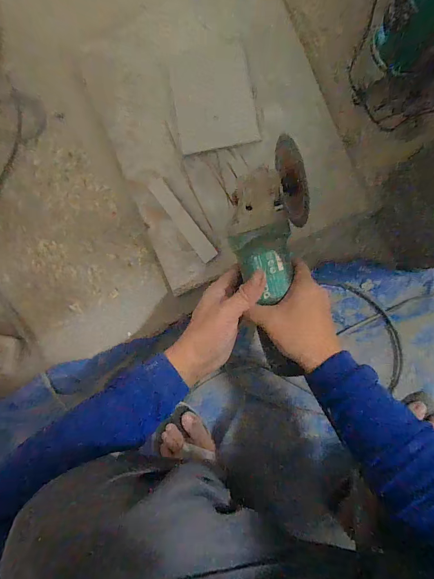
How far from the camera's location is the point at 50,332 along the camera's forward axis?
524 mm

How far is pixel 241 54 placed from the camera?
485 millimetres

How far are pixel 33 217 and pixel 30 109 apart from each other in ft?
0.571

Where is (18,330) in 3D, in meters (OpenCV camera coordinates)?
(-0.341, 0.072, 0.522)

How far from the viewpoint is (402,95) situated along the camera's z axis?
453mm

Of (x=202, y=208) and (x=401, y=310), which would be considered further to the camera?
(x=401, y=310)

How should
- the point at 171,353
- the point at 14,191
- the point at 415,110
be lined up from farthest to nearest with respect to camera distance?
the point at 14,191, the point at 415,110, the point at 171,353

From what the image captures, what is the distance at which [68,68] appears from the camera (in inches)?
20.15

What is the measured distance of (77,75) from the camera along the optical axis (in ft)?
1.672

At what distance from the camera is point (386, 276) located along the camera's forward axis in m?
0.546

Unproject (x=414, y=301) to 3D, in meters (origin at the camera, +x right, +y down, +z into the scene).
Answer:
(0.350, 0.023, 0.545)

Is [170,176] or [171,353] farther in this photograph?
[170,176]

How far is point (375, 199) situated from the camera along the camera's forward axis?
0.513 metres

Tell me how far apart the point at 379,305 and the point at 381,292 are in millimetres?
23

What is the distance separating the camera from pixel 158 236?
0.491 meters

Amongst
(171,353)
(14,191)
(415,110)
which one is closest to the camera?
(171,353)

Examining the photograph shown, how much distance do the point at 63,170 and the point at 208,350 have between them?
0.408 meters

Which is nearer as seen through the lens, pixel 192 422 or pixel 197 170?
pixel 197 170

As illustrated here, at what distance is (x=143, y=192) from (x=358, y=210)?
0.358m

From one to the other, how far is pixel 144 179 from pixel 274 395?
1.439 feet

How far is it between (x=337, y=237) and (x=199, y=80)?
1.097 ft

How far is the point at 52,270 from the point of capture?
0.526m

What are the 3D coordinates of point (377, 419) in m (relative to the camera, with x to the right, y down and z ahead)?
(0.169, 0.137, 0.317)
